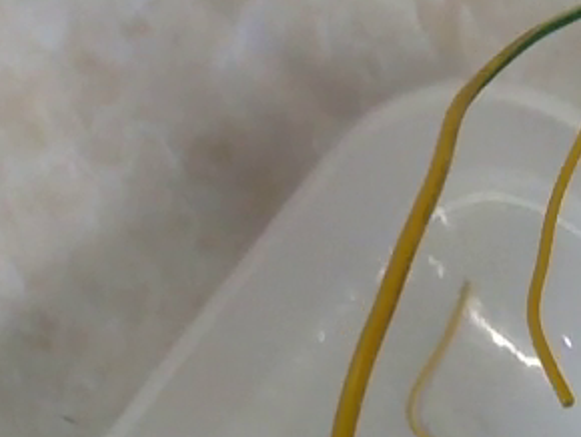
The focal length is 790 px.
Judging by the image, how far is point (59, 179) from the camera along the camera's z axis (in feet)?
1.109

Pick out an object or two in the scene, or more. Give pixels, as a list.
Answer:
- yellow cable (381, 303)

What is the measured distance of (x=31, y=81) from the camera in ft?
1.157

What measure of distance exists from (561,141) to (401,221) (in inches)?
2.80

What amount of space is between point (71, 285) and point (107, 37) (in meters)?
0.108

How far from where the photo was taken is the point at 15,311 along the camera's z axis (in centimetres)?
33.4

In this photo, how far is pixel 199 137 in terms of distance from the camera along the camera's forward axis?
0.318 metres

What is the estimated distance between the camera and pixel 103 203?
0.328 meters

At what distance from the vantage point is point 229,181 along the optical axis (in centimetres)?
31.0

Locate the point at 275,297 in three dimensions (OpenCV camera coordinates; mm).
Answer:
(-5, 28, 283)

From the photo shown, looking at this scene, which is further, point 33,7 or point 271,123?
point 33,7

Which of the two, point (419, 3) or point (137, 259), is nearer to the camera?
point (419, 3)

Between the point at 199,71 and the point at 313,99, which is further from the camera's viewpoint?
the point at 199,71

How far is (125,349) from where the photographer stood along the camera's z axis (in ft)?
1.023

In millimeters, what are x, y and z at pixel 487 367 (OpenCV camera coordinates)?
(65, 49, 260)

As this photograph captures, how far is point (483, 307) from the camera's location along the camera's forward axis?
0.263 metres

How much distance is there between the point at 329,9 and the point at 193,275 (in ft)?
0.384

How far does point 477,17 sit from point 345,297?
113mm
